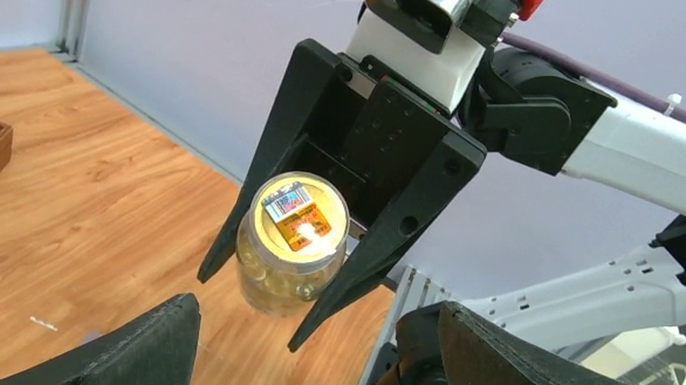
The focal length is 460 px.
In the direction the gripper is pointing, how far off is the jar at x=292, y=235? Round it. Around 4 centimetres to go.
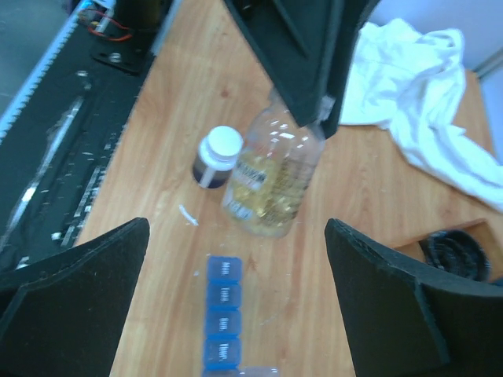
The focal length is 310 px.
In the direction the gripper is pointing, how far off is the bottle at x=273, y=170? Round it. Around 4 centimetres to go.
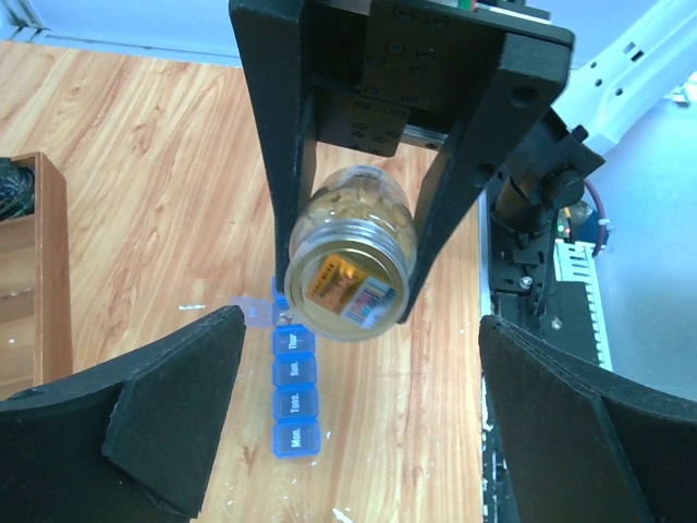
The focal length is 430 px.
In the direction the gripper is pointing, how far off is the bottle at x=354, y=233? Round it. Around 1 centimetre to go.
